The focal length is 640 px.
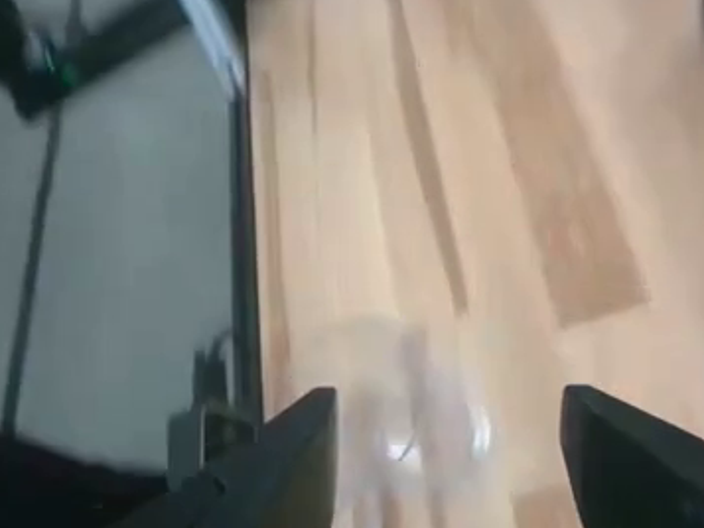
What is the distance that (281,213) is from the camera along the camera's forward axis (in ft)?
1.51

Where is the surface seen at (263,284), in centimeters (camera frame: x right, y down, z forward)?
(-6.0, 1.5, 44.0)

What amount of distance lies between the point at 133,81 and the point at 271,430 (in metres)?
0.63

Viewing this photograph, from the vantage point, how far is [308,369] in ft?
1.28

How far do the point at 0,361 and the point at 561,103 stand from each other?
1.96 m

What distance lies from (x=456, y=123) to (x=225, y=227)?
0.19 meters

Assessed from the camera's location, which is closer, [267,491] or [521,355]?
[267,491]

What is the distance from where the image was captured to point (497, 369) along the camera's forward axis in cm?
33.0

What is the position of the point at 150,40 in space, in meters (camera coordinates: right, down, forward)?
(-0.194, -0.217, 0.645)

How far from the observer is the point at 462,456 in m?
0.32

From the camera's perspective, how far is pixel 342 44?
50.9cm

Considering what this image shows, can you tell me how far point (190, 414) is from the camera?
0.35 metres

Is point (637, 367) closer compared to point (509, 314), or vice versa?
point (637, 367)

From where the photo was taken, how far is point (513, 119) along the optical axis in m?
0.39

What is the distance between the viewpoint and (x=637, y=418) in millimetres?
87

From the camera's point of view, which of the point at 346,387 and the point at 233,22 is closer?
the point at 346,387

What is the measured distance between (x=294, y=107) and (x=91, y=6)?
331mm
